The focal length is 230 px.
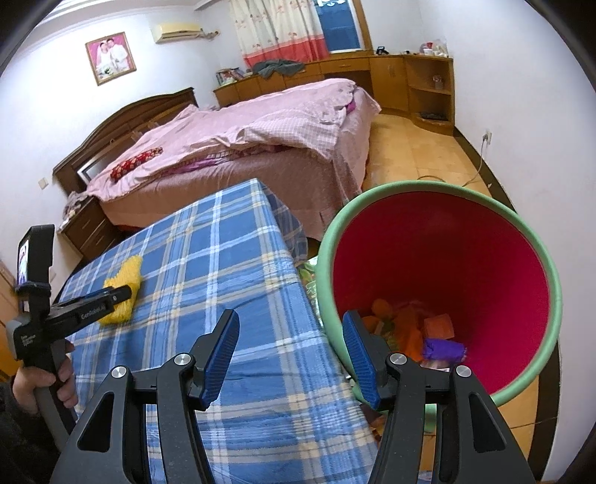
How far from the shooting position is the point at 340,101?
1023 millimetres

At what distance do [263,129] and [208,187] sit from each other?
350 millimetres

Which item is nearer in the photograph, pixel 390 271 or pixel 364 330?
pixel 364 330

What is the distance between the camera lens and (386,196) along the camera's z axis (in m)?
0.229

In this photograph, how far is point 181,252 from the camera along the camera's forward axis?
0.297 metres

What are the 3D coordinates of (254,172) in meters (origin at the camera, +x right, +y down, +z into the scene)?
(-0.134, -0.289, 0.771)

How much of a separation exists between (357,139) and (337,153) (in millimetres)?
346

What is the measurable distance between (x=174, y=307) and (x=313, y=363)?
0.165 meters

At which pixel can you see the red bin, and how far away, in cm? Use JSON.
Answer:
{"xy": [440, 261], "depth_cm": 27.7}

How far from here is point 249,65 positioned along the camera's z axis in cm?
250.9

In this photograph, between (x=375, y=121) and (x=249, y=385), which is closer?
(x=249, y=385)

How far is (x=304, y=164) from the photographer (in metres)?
0.697

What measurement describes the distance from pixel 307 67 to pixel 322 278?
3.094 m

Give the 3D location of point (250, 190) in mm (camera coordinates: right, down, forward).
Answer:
(-70, -108, 368)

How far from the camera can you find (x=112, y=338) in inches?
8.52

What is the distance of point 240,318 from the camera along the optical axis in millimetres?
199

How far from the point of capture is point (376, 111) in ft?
5.722

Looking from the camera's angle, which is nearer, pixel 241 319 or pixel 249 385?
pixel 249 385
